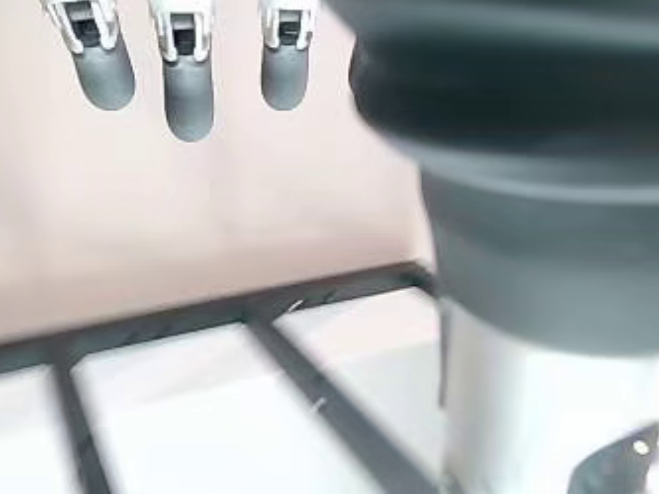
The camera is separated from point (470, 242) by 0.065m.
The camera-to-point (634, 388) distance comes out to 0.068m.
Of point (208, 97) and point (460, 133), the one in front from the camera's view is point (460, 133).
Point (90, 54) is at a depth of 0.157m.
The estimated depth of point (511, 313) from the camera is 0.067m.
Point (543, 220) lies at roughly 0.060m from the camera.
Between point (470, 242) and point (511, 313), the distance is 0.009m.
